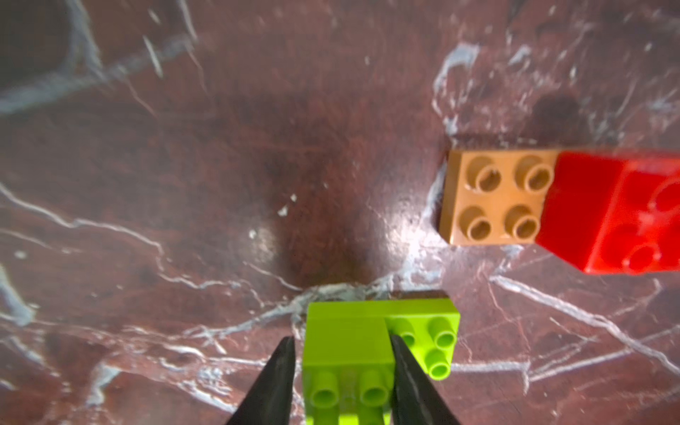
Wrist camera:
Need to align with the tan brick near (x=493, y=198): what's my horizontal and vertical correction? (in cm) 5.3 centimeters right, 5.5 centimeters up.
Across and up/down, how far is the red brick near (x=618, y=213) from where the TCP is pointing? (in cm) 7.6 centimeters right, 5.9 centimeters up.
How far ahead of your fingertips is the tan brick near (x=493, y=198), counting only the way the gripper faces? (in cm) About 1.2 centimeters.
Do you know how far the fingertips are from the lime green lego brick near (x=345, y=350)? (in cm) About 1.3 centimeters.
